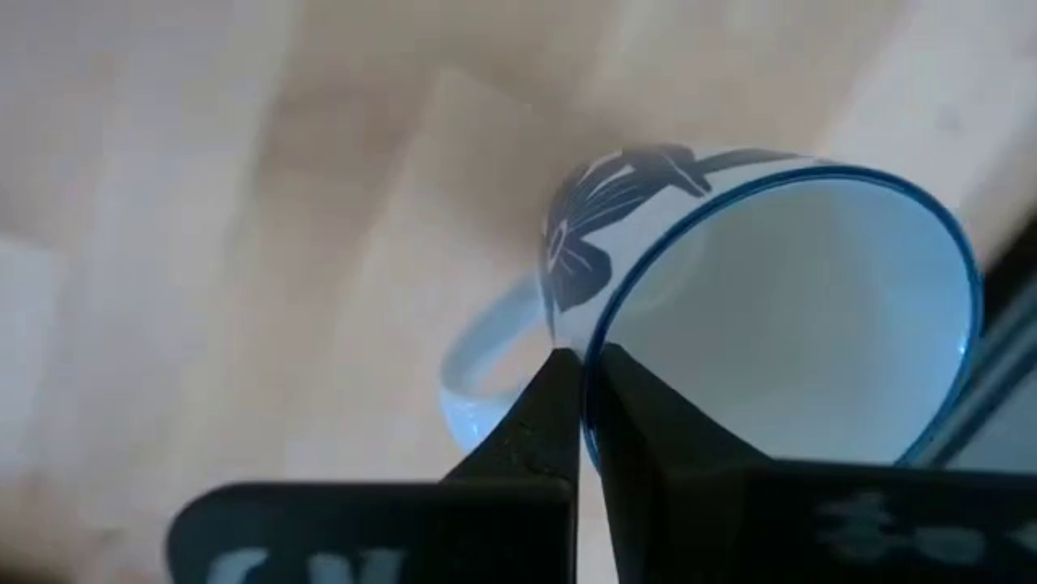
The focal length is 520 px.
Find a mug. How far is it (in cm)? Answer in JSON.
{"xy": [768, 266], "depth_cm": 14.1}
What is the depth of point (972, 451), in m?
0.227
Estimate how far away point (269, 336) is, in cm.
20.3
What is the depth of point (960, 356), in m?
0.125
